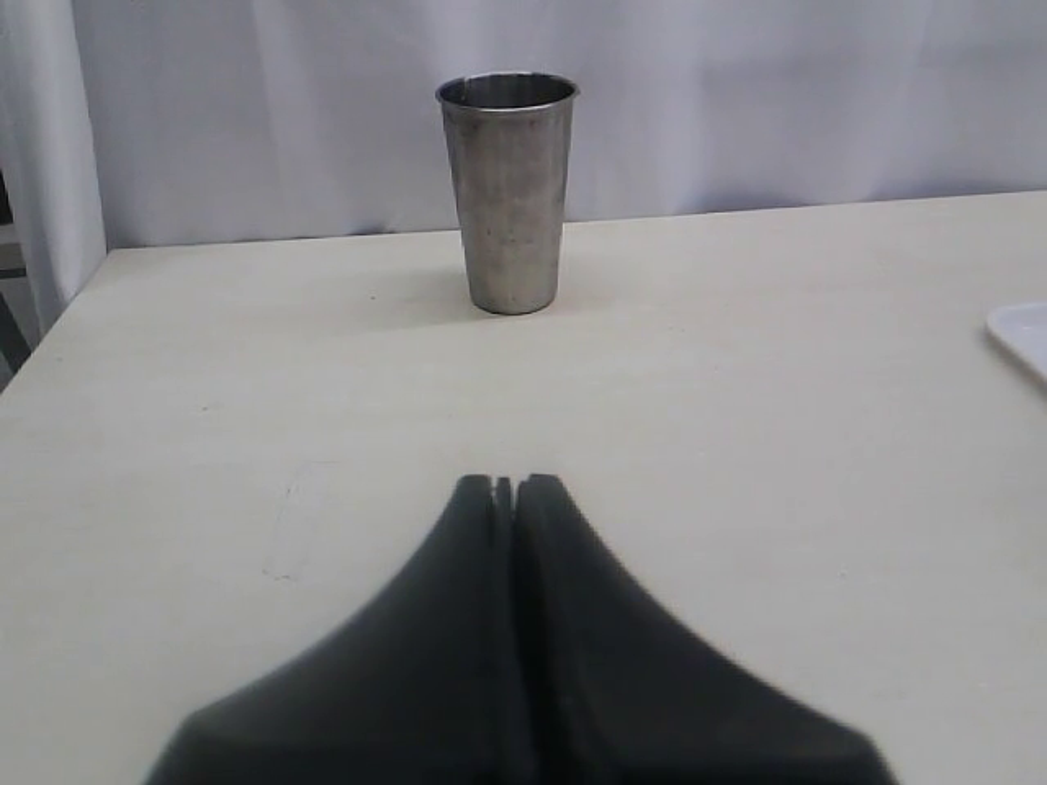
Q: In the real world, how wide is the tumbler at [509, 187]? Round it. Say it as you would aloud.
A: Three inches.
Q: How far from the camera would you say the tray at [1023, 336] is? Round it. Say it as you would aloud.
A: Twenty inches.
Q: How long is the tumbler at [509, 187]? Round it. Say it as you would aloud.
A: Six inches.
Q: Give me the depth of the tumbler at [509, 187]. Round it. Say it as you would aloud.
A: Nineteen inches.
